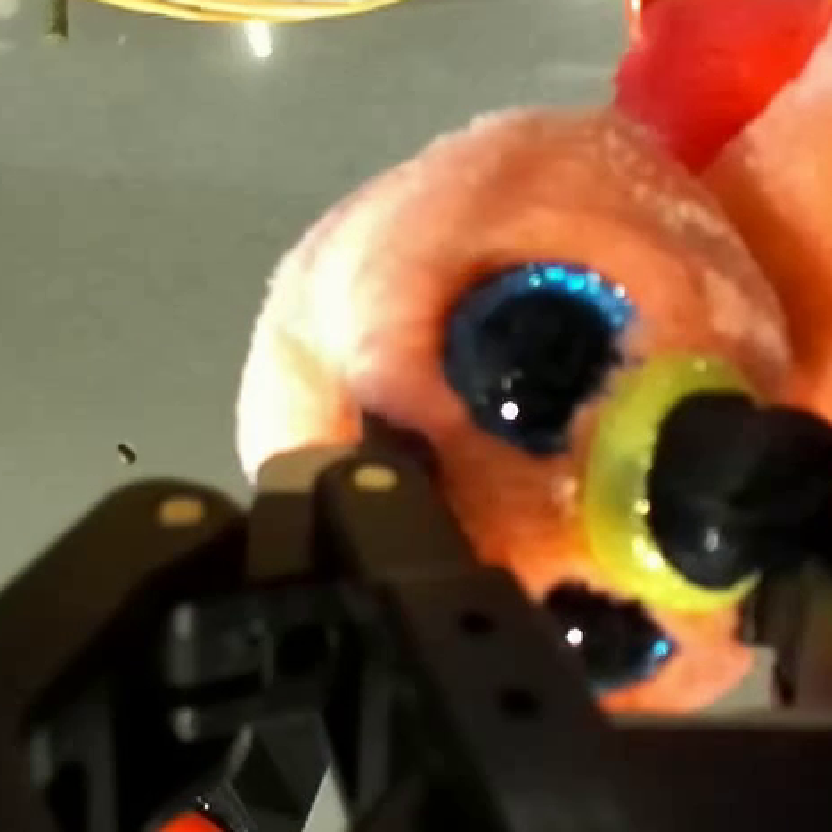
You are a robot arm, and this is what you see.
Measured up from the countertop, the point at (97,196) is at 0.0 centimeters.
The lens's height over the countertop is 29.0 centimeters.
